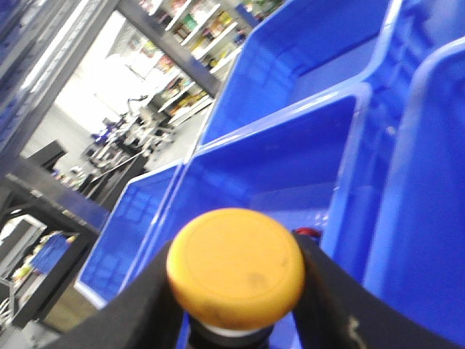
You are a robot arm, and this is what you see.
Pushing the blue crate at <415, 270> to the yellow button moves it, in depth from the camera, closer
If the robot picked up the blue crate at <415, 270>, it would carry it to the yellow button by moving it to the left in the frame.
